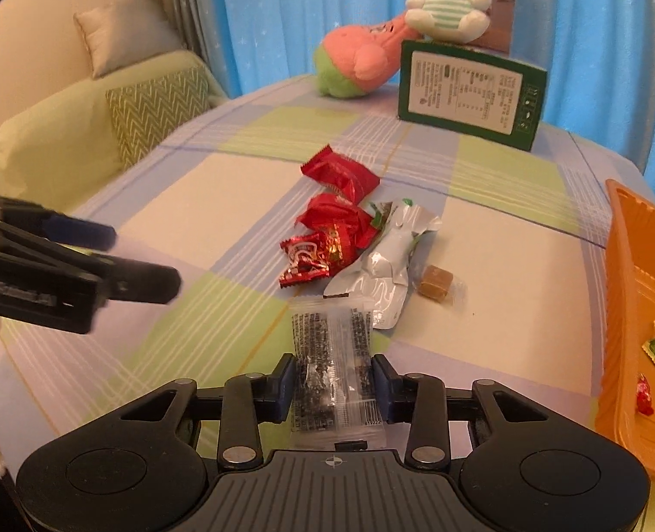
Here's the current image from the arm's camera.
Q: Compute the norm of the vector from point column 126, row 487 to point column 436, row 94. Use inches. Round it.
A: 19 in
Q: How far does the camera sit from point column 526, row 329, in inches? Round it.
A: 7 in
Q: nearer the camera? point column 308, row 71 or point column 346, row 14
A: point column 346, row 14
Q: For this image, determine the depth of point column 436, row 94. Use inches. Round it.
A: 15 in
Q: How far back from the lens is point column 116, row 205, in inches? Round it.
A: 13 in
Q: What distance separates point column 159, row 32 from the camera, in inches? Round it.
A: 39 in
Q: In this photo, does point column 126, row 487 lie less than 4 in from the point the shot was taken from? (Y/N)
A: Y
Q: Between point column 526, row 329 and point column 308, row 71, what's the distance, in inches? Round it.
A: 43 in
